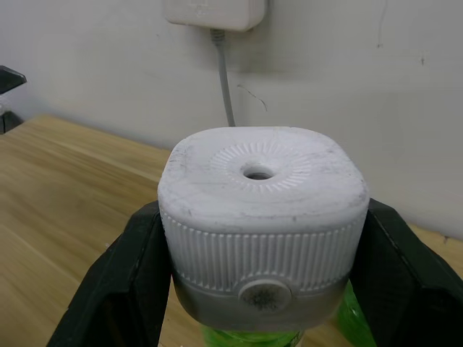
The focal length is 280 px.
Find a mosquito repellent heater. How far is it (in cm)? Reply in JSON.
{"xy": [261, 223], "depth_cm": 6.1}
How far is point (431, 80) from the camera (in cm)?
17.8
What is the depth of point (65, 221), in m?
0.33
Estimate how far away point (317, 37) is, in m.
0.20
